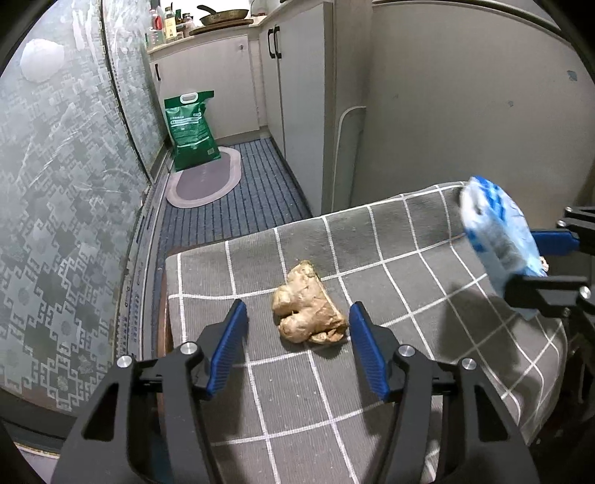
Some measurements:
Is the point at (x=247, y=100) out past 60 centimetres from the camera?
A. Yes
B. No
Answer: A
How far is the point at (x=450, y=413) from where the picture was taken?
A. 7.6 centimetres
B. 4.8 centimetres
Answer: B
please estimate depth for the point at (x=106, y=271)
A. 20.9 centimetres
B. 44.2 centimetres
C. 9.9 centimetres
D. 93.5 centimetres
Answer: B
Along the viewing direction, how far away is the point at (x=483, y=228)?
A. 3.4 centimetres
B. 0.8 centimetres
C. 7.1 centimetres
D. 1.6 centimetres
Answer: C
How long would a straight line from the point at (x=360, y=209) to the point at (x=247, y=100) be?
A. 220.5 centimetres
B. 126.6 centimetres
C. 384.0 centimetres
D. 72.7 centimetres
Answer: B
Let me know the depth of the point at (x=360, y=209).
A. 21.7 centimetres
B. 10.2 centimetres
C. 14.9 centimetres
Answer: C
